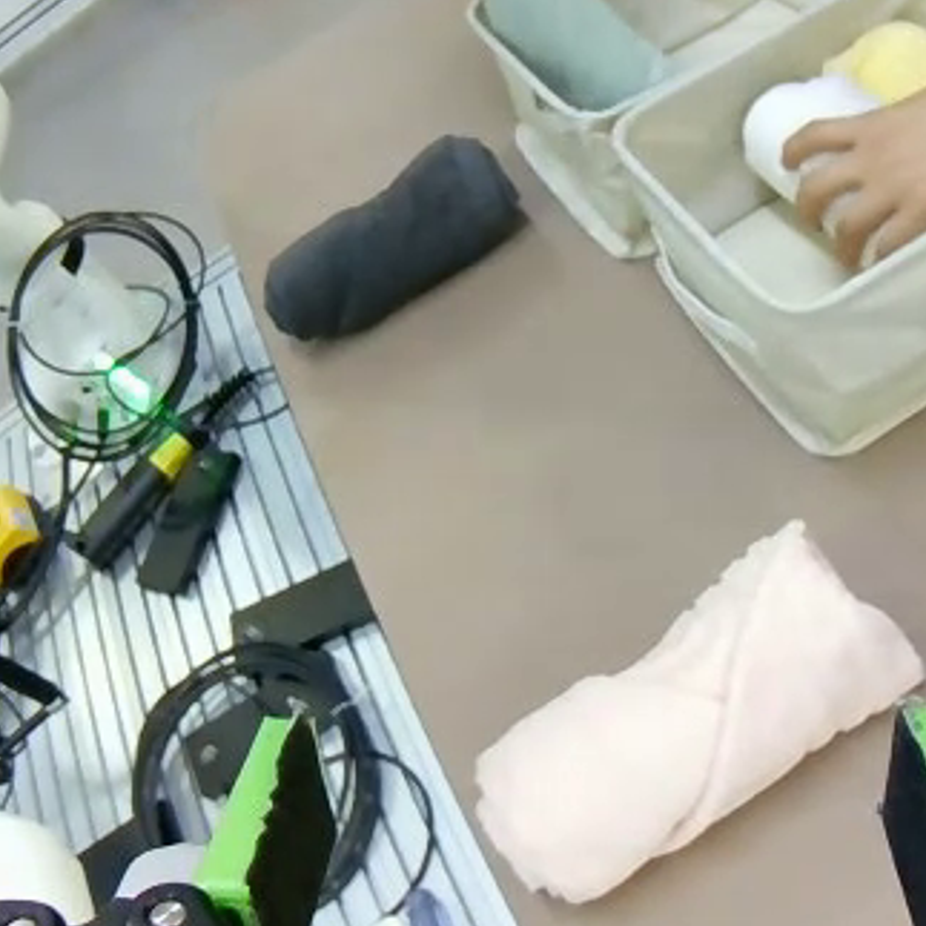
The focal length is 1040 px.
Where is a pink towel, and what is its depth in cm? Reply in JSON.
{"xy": [778, 660], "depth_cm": 47.4}
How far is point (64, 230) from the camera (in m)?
0.902
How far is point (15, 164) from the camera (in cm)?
319.5
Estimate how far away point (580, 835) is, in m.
0.459
